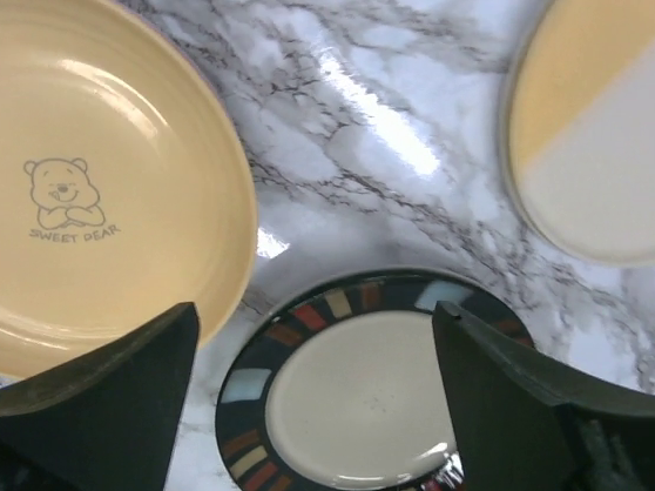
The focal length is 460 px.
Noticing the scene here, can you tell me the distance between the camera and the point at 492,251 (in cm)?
31.3

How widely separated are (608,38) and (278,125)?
18.6 cm

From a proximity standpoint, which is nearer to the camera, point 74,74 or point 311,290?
point 74,74

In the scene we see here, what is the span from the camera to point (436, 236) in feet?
0.992

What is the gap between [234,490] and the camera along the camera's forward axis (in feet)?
1.227

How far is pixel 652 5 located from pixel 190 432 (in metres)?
0.398

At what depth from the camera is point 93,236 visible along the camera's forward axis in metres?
0.253

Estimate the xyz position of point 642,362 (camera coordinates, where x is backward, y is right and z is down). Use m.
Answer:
(-0.377, 0.264, 0.098)

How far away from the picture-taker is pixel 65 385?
0.275 ft

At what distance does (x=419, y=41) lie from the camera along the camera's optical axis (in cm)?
25.2

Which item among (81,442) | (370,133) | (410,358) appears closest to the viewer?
(81,442)

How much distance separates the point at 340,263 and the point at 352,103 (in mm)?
100

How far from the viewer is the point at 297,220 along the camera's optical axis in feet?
0.935

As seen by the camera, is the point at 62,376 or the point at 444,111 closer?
the point at 62,376

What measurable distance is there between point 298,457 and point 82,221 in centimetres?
21.7

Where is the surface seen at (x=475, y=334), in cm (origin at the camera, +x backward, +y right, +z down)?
(-11.1, 3.6, 2.1)

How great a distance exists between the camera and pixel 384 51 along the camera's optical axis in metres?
0.251
